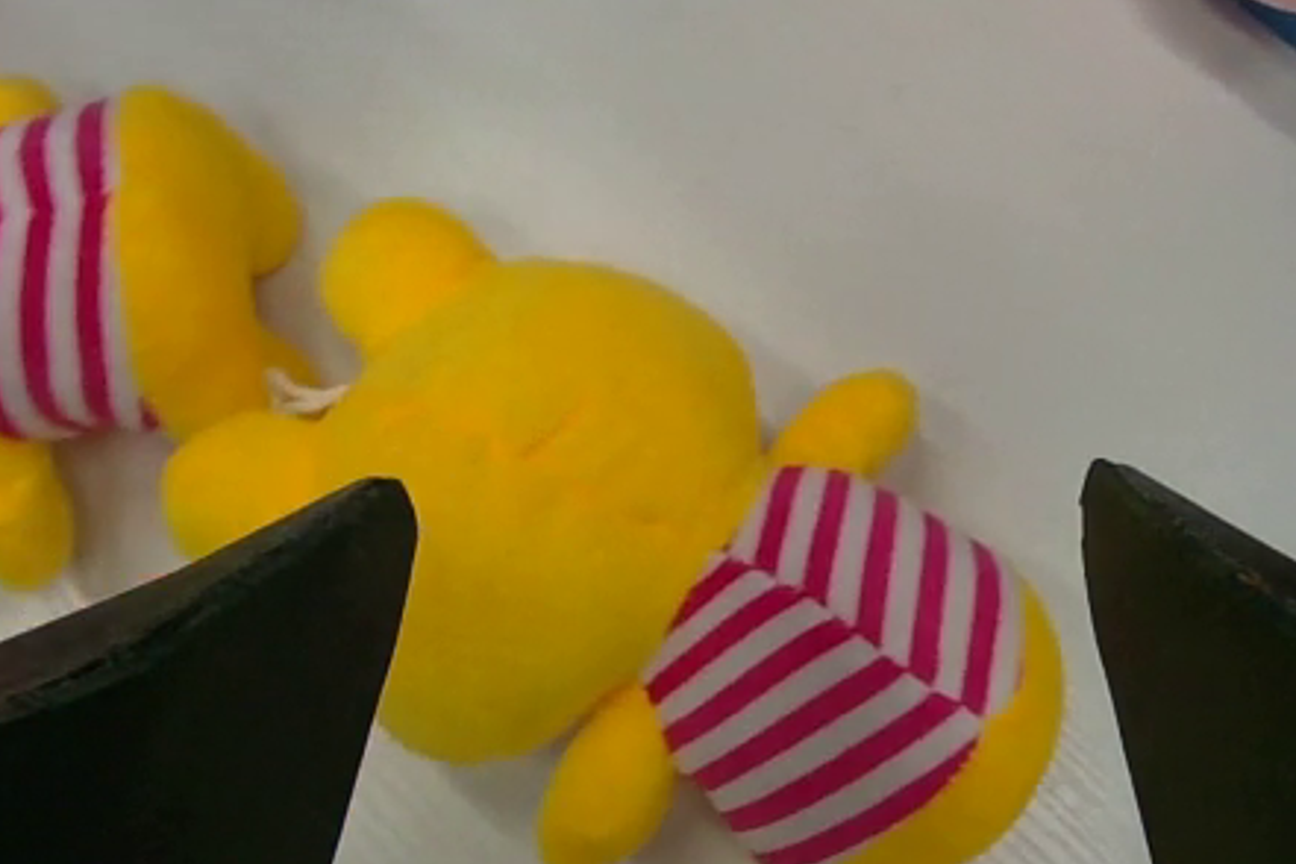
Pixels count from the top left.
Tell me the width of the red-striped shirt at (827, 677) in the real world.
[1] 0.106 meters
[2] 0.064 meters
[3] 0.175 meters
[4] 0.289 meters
[2] 0.064 meters
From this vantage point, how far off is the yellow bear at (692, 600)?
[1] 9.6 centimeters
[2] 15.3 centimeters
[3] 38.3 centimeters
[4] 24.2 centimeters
[4] 24.2 centimeters
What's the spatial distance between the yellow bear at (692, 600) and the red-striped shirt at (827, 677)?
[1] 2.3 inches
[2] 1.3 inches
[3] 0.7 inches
[2] 1.3 inches
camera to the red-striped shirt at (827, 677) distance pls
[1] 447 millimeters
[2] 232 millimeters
[2] 232 millimeters
